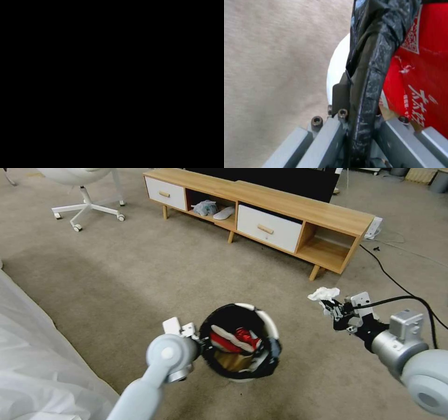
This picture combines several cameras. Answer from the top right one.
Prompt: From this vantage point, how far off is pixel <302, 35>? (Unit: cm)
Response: Looks like 38.0 cm.

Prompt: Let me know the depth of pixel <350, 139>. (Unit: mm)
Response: Estimated at 81 mm.

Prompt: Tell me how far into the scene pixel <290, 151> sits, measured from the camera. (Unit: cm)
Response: 7.1 cm, roughly.

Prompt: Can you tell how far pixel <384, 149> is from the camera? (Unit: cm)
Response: It's about 8.9 cm away.

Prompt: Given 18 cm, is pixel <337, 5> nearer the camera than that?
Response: No

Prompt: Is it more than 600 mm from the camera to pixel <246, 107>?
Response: No

